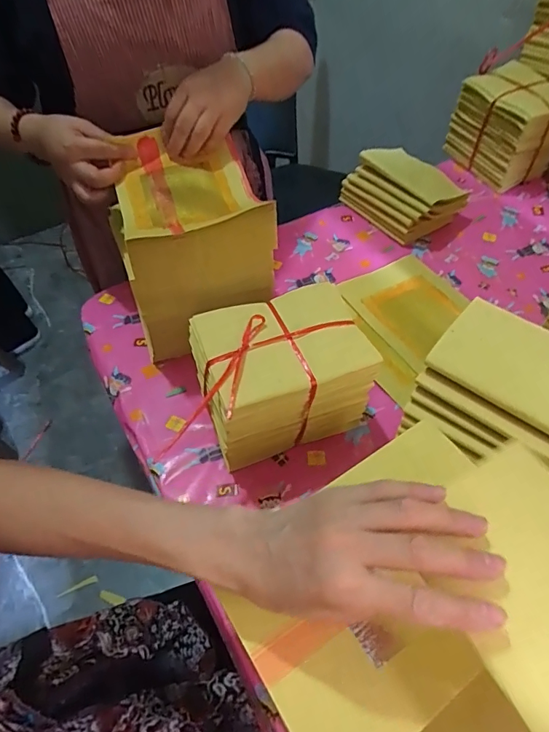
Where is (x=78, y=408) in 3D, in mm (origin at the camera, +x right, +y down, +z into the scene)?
(-642, 141, 1523)

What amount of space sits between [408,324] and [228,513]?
1.452 ft

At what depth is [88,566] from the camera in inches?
45.83

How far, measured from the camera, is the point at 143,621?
1.809 feet

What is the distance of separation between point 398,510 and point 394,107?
5.791ft

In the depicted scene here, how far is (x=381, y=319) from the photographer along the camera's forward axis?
2.141ft

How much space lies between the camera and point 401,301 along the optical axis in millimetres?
668

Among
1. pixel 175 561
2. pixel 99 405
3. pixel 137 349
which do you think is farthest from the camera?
pixel 99 405

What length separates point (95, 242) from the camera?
91.9cm

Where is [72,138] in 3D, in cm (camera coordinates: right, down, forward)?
(-25.0, -28.2, 57.8)

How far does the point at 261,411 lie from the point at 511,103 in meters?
0.705

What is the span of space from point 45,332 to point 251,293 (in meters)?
1.401

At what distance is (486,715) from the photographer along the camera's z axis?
326 mm

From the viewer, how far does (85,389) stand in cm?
153.7

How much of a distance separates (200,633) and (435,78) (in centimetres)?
184.7

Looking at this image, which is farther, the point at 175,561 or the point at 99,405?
the point at 99,405

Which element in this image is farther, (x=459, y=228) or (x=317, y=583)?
(x=459, y=228)

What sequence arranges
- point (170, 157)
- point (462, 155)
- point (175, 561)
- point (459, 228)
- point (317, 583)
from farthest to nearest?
point (462, 155) > point (459, 228) > point (170, 157) > point (175, 561) > point (317, 583)

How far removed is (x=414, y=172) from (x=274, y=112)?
819 millimetres

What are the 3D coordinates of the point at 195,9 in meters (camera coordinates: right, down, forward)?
(-0.105, -0.474, 0.622)

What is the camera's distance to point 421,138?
177.5 cm

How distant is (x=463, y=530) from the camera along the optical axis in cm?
25.8
